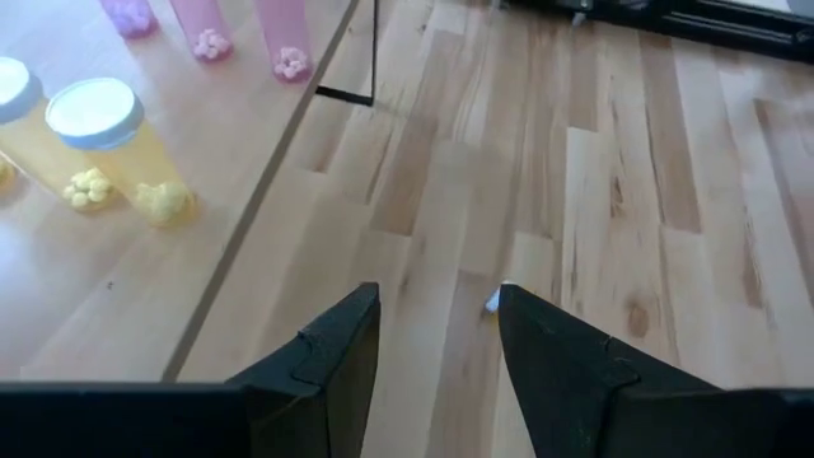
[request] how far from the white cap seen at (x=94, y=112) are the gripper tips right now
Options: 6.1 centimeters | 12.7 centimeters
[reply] 12.7 centimeters
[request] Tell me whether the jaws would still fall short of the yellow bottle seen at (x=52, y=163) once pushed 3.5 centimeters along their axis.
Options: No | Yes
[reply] Yes
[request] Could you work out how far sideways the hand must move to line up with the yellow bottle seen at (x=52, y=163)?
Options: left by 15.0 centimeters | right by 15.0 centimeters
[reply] left by 15.0 centimeters
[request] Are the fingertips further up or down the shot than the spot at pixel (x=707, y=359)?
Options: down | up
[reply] up
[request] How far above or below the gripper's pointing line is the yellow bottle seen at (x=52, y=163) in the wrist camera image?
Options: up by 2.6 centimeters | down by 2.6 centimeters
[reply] up by 2.6 centimeters
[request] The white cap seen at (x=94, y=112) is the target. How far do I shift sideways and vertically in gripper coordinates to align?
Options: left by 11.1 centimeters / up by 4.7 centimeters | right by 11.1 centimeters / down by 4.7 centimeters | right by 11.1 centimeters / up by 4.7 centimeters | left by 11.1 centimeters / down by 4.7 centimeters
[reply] left by 11.1 centimeters / up by 4.7 centimeters
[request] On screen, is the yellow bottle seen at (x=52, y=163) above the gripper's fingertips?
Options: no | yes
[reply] yes
